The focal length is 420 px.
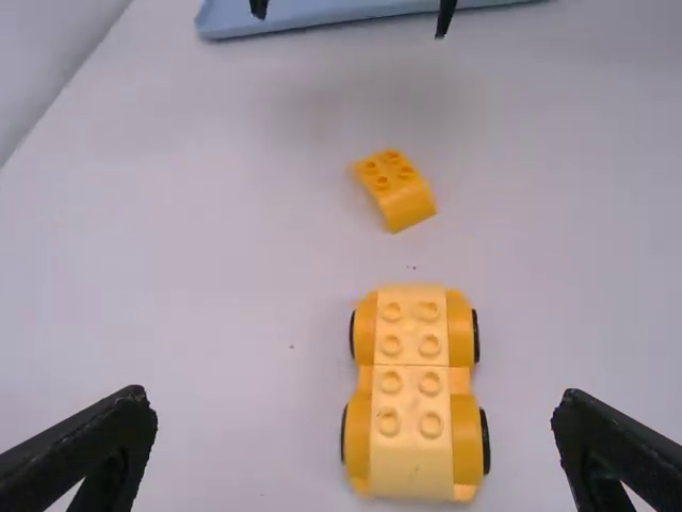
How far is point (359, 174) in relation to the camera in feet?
0.904

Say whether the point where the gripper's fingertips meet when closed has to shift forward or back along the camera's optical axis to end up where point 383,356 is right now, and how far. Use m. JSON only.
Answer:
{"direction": "forward", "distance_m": 0.083}

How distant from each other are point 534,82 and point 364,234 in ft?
0.613

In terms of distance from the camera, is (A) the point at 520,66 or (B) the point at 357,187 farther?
(A) the point at 520,66

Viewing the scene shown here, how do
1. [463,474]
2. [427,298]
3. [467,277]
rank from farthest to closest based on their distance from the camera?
[467,277]
[427,298]
[463,474]

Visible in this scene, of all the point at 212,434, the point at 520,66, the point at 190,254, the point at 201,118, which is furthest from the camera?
the point at 201,118

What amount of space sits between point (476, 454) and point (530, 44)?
0.334 meters

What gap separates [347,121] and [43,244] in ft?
0.837

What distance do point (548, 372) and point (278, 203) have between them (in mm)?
199

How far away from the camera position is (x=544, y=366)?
0.664ft

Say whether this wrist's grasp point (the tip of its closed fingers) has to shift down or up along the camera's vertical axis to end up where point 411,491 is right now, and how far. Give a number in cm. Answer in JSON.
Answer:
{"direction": "down", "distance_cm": 5.3}

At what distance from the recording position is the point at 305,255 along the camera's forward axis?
0.871 feet

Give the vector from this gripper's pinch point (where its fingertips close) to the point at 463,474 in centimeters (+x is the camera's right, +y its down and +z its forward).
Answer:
(4.3, 4.8, 6.5)

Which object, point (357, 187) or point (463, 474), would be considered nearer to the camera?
point (463, 474)

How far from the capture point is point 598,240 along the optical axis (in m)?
0.235

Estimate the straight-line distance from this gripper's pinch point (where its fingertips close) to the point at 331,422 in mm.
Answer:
120

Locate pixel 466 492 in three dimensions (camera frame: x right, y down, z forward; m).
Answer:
(0.045, 0.090, 0.161)

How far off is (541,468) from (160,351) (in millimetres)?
210

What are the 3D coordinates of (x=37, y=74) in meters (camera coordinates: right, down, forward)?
(-0.339, -0.201, 0.447)

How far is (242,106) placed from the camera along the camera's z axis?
0.371m

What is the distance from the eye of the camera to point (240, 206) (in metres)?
0.301

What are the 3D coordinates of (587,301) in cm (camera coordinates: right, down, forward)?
(12.5, 2.2, 21.7)

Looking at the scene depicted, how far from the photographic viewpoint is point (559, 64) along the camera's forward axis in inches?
12.83

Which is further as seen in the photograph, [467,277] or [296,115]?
[296,115]

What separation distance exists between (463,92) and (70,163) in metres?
0.346

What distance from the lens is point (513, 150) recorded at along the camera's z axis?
284mm

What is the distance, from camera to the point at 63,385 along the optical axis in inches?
9.60
